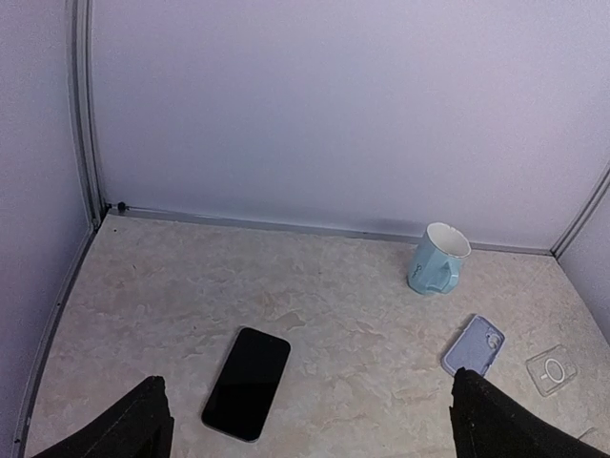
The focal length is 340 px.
Query: whats closer to the camera the surface at (354, 144) or the surface at (469, 269)
Result: The surface at (354, 144).
Query: whats closer to the camera the surface at (78, 307) or the surface at (162, 197)
Result: The surface at (78, 307).
Query: whats closer to the camera the surface at (152, 138) or the surface at (44, 213)
Result: The surface at (44, 213).
Query: How far off is the surface at (568, 275) from whoever took this picture? (Unit: millimeters)
Result: Roughly 790 millimeters.
Query: How much distance lies between the surface at (469, 269) and the surface at (568, 275), point to point? (Unit: millimeters)
Result: Roughly 467 millimeters.
Query: In three-dimensional space, how far apart are the surface at (78, 307) and the surface at (354, 144)? (Unit: millimeters)
Result: Roughly 501 millimeters.
